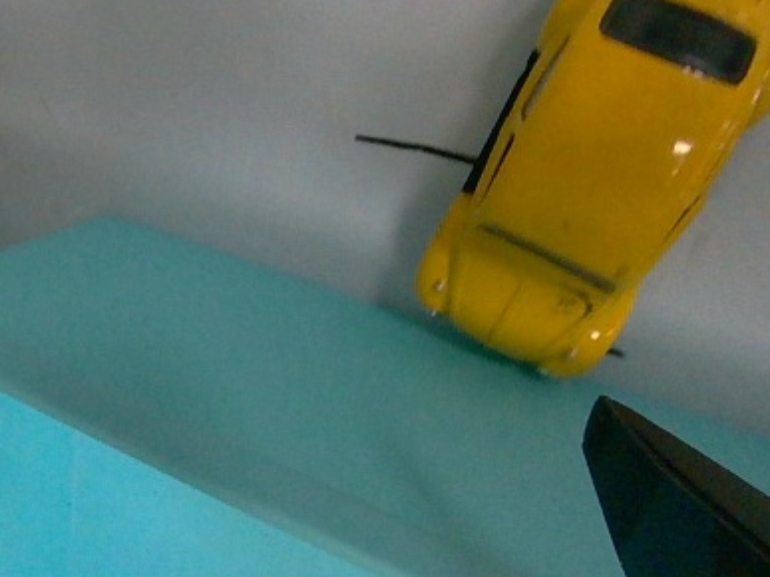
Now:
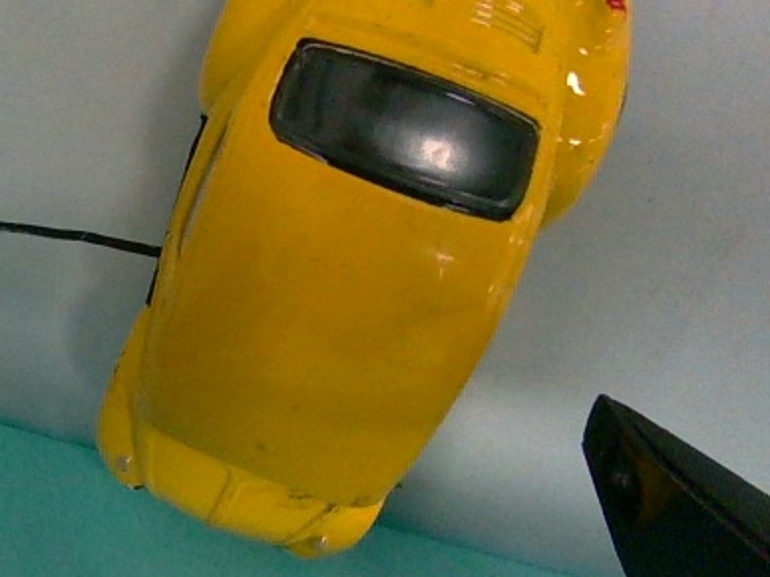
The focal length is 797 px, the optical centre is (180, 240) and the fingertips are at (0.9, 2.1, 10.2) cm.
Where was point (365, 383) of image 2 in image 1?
[637, 176]
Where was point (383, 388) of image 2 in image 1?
[646, 180]
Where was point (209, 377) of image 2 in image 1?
[543, 178]
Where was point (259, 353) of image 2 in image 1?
[580, 160]
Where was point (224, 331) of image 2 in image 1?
[558, 148]
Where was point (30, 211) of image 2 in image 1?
[387, 130]
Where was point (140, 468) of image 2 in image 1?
[450, 289]
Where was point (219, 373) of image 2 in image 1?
[551, 175]
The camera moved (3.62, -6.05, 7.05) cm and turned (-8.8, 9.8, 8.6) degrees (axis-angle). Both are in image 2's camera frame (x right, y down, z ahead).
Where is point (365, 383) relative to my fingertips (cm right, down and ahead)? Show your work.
Same point in image 1: (637, 176)
Lens distortion: small
With the camera's turn undone = (637, 176) rotated by (8.8, -9.8, -8.6) degrees = (459, 5)
Shift in y = 5 − 383 = -378 px
Pixels from centre = 5 − 240 = -235 px
Depth = (focal length × move down − pixels from centre × move ahead) / shift = (797 × (-6.05) − (-235) × 7.05) / (-378) = (-4821.85 − (-1656.75)) / (-378) = -3165.1 / (-378) = 8.4 cm
Right of the camera = (x − centre x) × depth / focal length = (365 − 180) × 8.4 / 797 = 1.9 cm
Down from the camera = (y − centre y) × depth / focal length = (383 − 240) × 8.4 / 797 = 1.5 cm
Offset = (right, down, depth) − fingertips = (1.9, 1.5, 8.4) − (0.9, 2.1, 10.2) = (1.0, -0.6, -1.8) cm
Between the fingers? maybe
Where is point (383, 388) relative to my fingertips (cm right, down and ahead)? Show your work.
Same point in image 1: (646, 180)
Lens distortion: small
With the camera's turn undone = (646, 180) rotated by (8.8, -9.8, -8.6) degrees = (467, 8)
Shift in y = 8 − 388 = -380 px
Pixels from centre = 8 − 240 = -232 px
Depth = (focal length × move down − pixels from centre × move ahead) / shift = (797 × (-6.05) − (-232) × 7.05) / (-380) = (-4821.85 − (-1635.6)) / (-380) = -3186.25 / (-380) = 8.4 cm
Right of the camera = (x − centre x) × depth / focal length = (383 − 180) × 8.4 / 797 = 2.1 cm
Down from the camera = (y − centre y) × depth / focal length = (388 − 240) × 8.4 / 797 = 1.6 cm
Offset = (right, down, depth) − fingertips = (2.1, 1.6, 8.4) − (0.9, 2.1, 10.2) = (1.2, -0.5, -1.8) cm
Between the fingers? maybe
